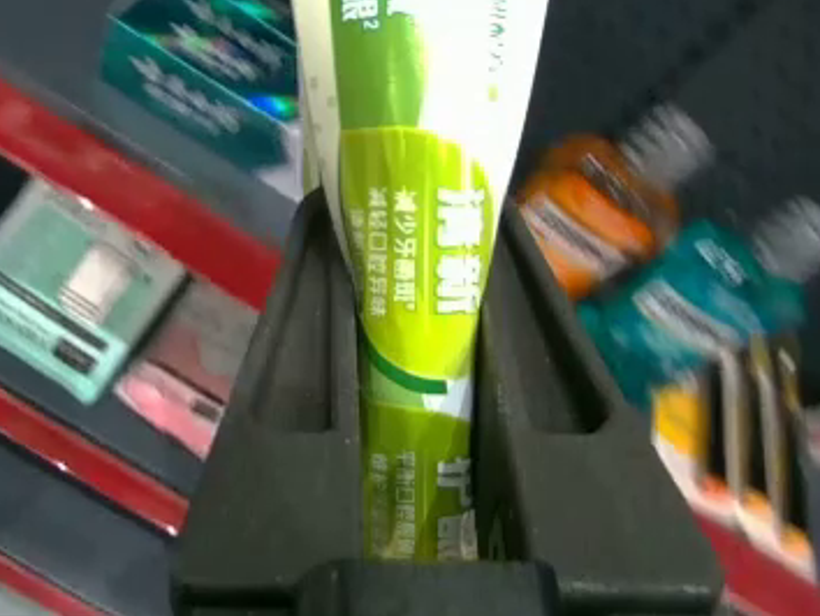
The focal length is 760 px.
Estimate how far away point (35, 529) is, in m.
1.048
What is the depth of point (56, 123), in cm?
43.5
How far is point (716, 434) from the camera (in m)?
0.511
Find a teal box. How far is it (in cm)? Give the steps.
Location: (179, 66)
Endpoints: (182, 127), (228, 39)
Size in the image = √((228 - 182)² + (127 - 39)²) = 99 px
Physical size ≈ 6.0 cm
Distance = focal length · physical size / size in the image = 760 · 6.0 / 99 = 46.1 cm
